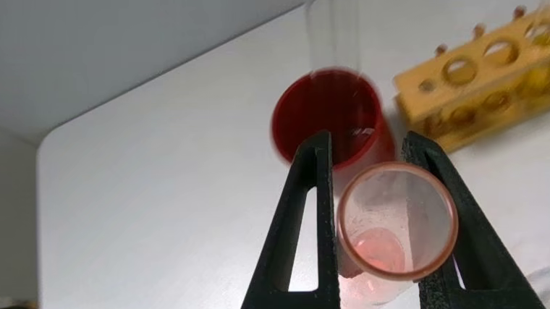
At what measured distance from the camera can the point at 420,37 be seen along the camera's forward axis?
1.398ft

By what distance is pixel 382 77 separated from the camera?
42.6 centimetres

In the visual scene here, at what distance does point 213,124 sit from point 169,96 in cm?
7.5

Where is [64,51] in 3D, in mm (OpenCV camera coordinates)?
(-206, -102, 491)

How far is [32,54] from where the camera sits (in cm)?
48.9

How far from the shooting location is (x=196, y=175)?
1.561 feet

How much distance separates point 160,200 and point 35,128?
207mm

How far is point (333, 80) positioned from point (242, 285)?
7.64 inches

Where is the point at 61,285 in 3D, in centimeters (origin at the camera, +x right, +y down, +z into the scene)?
(-21.4, 13.3, 49.8)

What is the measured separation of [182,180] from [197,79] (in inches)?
4.54

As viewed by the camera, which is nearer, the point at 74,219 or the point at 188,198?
the point at 188,198

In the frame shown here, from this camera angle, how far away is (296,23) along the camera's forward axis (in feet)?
1.626

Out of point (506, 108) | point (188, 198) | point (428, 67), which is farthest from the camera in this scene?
point (188, 198)

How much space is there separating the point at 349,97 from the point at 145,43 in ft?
0.828

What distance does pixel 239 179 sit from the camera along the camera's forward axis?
452mm

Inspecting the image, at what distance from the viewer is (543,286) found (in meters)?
0.301

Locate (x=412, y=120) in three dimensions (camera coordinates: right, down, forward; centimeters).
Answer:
(9.3, -2.3, 30.4)

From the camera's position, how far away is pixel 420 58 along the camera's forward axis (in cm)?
41.8

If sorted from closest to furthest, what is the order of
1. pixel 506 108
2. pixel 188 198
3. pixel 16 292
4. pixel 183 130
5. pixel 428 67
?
pixel 428 67 → pixel 506 108 → pixel 188 198 → pixel 183 130 → pixel 16 292

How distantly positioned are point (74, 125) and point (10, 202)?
21.2 centimetres

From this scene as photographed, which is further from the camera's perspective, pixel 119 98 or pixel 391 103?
pixel 119 98

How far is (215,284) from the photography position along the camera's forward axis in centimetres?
42.2

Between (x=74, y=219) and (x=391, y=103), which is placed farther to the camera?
(x=74, y=219)
